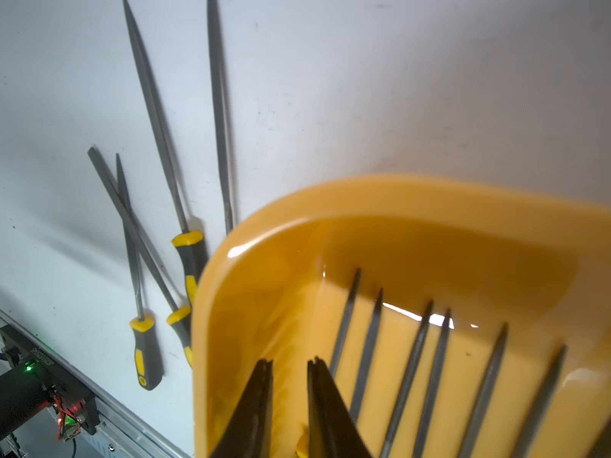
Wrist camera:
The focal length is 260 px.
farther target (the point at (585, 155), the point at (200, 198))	the point at (200, 198)
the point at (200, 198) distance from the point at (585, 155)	6 in
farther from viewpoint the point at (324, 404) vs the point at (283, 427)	the point at (283, 427)
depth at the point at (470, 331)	4 in
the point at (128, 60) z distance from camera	5 in
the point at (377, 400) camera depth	5 in
